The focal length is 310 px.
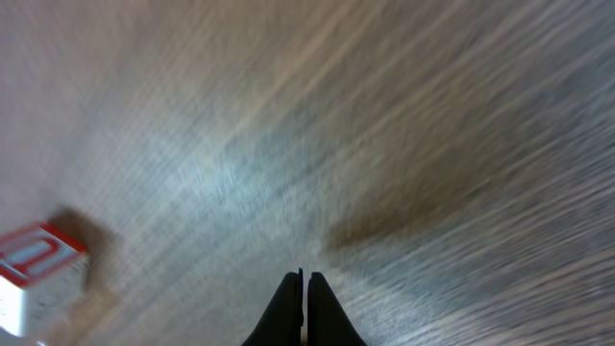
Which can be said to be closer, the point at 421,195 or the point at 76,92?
the point at 421,195

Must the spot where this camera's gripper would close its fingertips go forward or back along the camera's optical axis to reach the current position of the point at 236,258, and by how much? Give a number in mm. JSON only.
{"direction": "forward", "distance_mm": 25}

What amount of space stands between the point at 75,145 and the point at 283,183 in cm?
9.4

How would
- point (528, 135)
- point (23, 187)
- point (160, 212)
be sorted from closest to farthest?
1. point (528, 135)
2. point (160, 212)
3. point (23, 187)

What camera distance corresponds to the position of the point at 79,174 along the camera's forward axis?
0.439ft

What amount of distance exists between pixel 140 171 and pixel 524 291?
0.451 feet

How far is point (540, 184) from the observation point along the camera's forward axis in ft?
0.266

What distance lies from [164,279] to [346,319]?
10.1 centimetres

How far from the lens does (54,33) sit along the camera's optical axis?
0.116 m

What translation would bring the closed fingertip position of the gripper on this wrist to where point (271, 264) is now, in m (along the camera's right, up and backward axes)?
(-0.012, 0.001, -0.021)

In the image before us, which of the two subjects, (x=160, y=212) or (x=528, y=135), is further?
(x=160, y=212)

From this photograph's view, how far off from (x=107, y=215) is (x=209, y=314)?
2.45 inches

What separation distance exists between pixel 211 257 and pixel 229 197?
2.9 centimetres

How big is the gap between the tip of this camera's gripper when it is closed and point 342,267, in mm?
18

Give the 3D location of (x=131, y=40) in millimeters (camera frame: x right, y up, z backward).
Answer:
(-60, 45, -107)

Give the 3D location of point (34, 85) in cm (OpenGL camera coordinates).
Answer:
(-11.1, 3.6, -12.7)

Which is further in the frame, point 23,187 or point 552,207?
point 23,187

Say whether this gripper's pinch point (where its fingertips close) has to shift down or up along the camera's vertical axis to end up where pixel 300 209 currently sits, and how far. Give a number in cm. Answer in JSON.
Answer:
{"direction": "up", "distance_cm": 2.3}

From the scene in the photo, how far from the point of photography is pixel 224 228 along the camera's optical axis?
0.117 meters

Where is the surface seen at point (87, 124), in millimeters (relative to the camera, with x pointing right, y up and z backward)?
(-87, 19, -124)

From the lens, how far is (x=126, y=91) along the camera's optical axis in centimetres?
11.4

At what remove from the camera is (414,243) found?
9.6cm

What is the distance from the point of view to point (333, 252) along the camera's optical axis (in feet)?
0.347

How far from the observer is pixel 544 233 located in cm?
8.4

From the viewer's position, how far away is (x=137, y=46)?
10.7 centimetres

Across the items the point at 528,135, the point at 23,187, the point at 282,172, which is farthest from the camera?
the point at 23,187

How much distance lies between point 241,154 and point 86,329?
146mm
